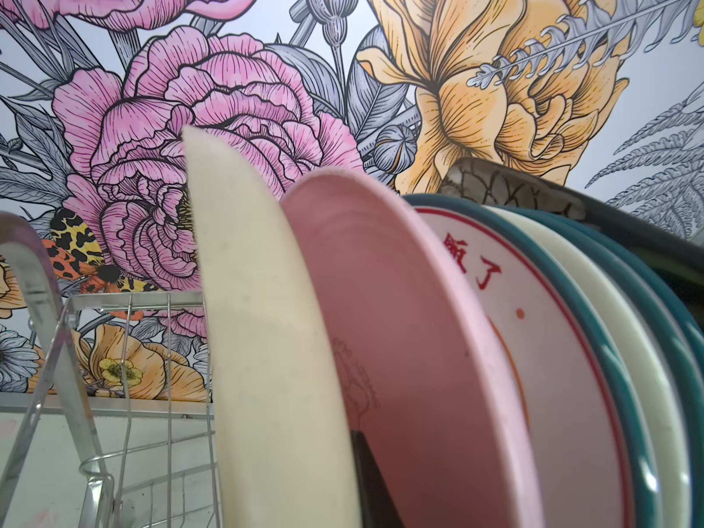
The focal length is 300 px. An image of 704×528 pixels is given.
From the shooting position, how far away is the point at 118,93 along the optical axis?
0.27 meters

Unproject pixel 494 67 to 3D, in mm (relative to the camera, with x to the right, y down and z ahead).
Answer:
(147, -192, 334)

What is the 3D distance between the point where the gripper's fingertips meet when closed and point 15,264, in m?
0.17

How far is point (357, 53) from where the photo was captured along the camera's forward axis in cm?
30.0

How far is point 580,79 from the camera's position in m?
0.36

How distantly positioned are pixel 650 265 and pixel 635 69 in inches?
13.98

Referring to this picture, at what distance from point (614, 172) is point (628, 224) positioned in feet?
1.22

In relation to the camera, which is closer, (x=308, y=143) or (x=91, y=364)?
(x=308, y=143)

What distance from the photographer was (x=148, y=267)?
1.169ft

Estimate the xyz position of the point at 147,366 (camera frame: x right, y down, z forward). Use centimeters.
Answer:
(-32.2, 15.1, 43.2)

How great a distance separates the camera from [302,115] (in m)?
0.31

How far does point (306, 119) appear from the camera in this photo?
31.7cm

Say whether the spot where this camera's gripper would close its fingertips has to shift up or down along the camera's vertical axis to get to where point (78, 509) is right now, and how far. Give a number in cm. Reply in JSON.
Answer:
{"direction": "down", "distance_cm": 22.3}

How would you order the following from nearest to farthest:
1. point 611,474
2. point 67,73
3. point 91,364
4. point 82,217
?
point 611,474
point 67,73
point 82,217
point 91,364

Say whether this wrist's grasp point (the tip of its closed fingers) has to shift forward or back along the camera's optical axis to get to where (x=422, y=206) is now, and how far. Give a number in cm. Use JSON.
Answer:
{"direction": "forward", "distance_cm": 5.2}

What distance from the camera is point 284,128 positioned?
316mm

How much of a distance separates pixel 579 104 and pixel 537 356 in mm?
391

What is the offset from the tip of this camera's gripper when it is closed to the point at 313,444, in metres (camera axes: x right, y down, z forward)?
(0.000, -0.018, -0.028)

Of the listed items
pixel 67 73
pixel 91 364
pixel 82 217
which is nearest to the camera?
pixel 67 73

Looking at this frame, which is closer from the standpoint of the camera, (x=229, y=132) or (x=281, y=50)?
(x=281, y=50)

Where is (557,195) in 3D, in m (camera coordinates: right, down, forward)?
(0.106, -0.033, 0.166)

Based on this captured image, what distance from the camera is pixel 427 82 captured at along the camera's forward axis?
1.072 feet

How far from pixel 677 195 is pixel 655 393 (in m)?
0.54

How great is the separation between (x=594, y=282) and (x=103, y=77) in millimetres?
385

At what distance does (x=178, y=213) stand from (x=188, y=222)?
1.3 centimetres

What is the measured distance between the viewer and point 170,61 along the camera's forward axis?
0.880 ft
